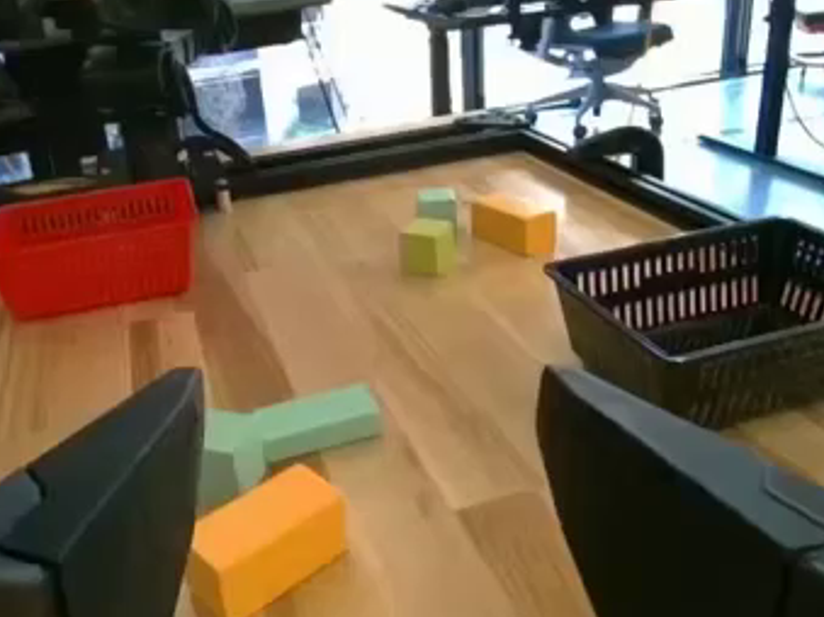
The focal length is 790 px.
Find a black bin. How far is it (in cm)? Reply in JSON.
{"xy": [737, 287], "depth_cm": 45.9}
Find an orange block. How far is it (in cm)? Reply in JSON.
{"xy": [273, 533], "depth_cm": 29.9}
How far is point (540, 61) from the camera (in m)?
3.367
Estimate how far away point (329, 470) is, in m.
0.378
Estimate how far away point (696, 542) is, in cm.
7.0
